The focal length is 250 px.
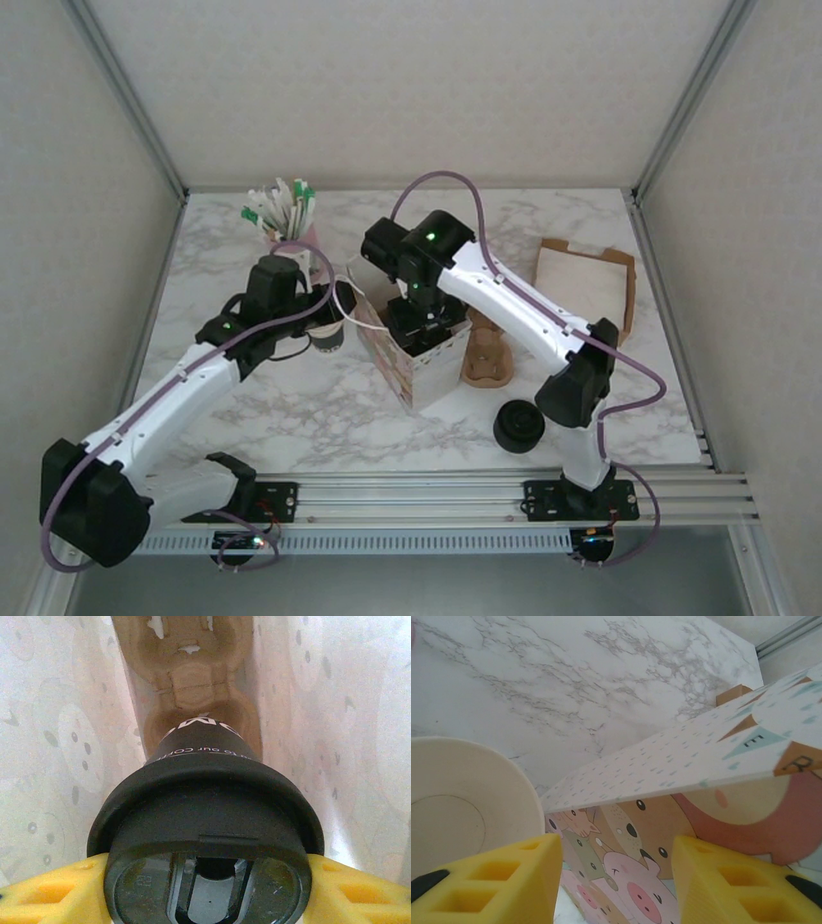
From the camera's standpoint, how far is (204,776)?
76 mm

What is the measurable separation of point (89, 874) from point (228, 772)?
0.052 metres

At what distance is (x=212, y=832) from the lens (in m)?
0.066

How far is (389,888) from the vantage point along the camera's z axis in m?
0.068

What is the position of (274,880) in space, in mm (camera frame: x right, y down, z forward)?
(21, 32, 75)

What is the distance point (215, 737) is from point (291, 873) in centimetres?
6.3

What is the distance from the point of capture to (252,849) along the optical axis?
65 mm

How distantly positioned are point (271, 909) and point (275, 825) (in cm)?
3.0

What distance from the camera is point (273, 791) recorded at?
0.079 meters

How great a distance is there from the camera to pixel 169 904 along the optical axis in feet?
0.255

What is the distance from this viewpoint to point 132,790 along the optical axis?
0.252ft

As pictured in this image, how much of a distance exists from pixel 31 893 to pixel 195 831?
0.049 meters

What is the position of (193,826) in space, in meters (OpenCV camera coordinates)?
(-0.003, 0.014, 0.067)

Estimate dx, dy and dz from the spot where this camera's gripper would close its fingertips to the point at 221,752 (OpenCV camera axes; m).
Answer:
(0.006, -0.044, 0.003)

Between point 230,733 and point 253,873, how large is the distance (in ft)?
0.227

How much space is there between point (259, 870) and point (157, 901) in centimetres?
3.2

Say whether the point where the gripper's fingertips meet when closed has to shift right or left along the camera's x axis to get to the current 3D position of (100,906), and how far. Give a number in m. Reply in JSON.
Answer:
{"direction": "left", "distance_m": 0.034}

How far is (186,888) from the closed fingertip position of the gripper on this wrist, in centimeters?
1.9

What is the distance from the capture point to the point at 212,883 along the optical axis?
75 mm

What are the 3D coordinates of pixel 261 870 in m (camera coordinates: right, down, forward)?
(0.016, 0.028, 0.073)

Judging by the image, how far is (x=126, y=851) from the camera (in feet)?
0.223
